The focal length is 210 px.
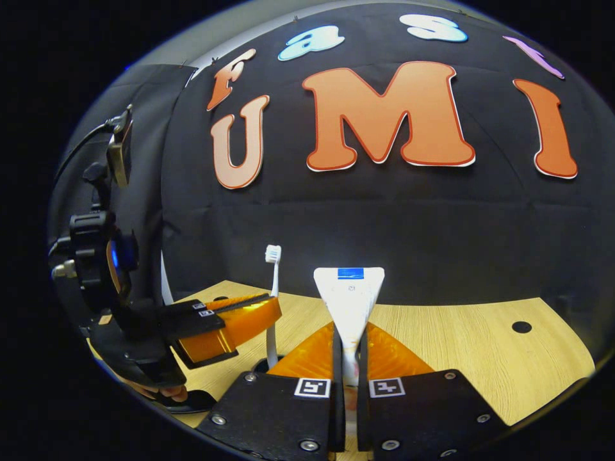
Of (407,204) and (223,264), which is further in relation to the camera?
(223,264)

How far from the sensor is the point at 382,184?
39.7cm

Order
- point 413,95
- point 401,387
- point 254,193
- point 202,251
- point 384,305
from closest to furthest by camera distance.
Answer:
point 401,387
point 413,95
point 384,305
point 254,193
point 202,251

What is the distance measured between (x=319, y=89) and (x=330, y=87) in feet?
0.099

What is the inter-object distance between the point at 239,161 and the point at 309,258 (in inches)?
15.93

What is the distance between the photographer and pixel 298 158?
0.483m

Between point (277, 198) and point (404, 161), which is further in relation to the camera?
point (277, 198)

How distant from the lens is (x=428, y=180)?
0.343 meters

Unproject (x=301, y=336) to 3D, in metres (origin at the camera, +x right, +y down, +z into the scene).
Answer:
(-0.026, 0.286, 0.430)

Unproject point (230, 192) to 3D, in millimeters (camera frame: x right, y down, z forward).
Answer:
(-260, -143, 641)

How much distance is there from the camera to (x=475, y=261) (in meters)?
0.336

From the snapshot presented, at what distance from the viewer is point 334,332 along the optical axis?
0.115 m

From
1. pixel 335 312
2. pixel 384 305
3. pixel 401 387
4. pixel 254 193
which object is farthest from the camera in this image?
pixel 254 193

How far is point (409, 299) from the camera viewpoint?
0.454 metres

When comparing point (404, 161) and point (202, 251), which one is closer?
point (404, 161)

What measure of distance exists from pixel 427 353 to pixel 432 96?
23.62 inches

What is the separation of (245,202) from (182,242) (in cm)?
34.3

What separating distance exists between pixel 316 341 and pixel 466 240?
405 mm

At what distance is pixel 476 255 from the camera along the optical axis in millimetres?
330

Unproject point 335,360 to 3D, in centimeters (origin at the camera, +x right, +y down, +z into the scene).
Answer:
(1.1, 7.7, 8.6)

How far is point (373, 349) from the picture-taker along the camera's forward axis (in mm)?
92

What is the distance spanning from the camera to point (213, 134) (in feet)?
2.094

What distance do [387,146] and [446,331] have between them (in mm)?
482
